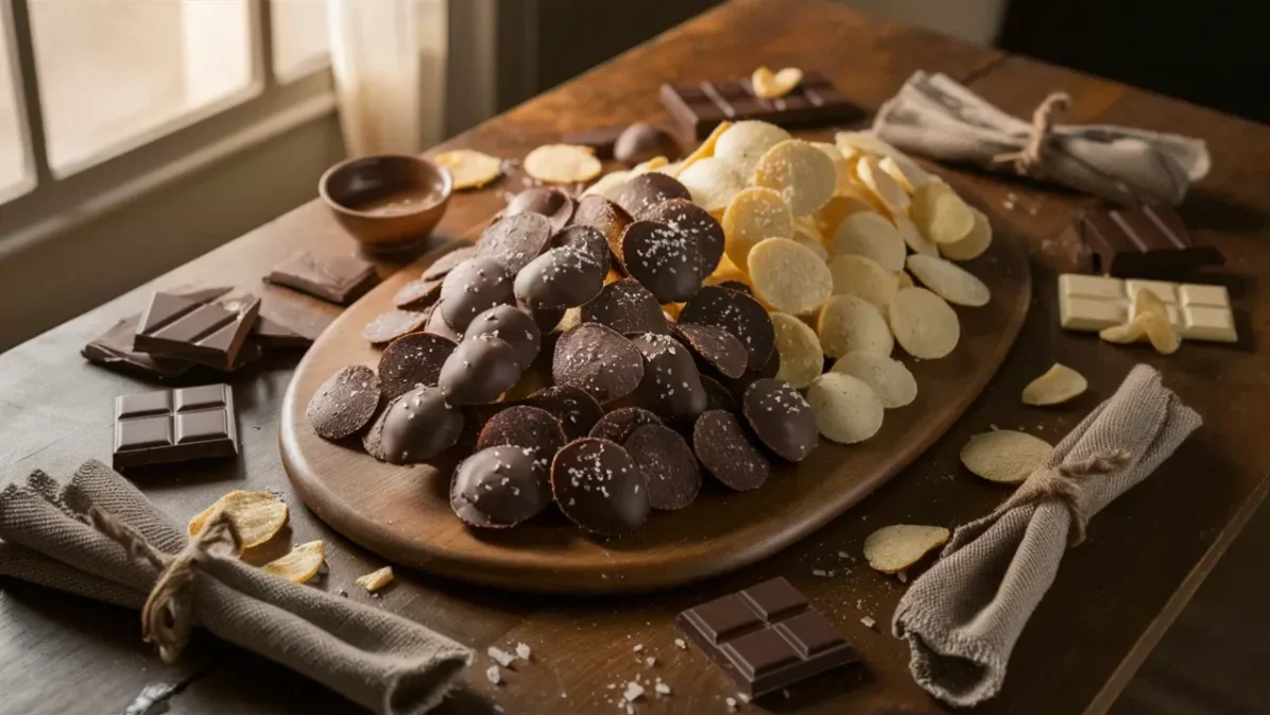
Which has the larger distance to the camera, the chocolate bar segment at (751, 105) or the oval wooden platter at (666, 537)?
the chocolate bar segment
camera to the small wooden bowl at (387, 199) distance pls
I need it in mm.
1293 mm
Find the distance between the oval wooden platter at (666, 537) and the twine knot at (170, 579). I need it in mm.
247 mm
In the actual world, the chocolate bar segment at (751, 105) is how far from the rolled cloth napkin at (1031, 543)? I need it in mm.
542 mm
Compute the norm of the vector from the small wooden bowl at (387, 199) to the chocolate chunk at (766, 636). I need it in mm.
452 mm
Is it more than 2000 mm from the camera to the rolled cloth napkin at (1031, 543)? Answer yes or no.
no
